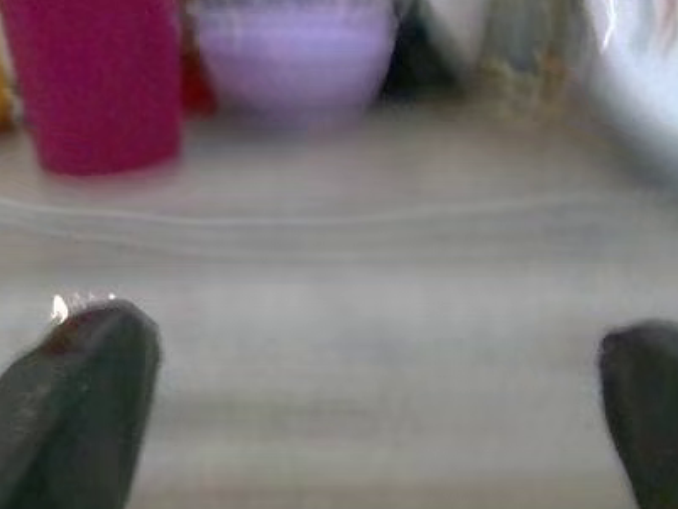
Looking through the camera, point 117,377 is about 80mm away.
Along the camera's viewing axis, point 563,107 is 429mm out.
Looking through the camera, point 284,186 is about 337mm away.
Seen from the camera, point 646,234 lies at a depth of 276mm.
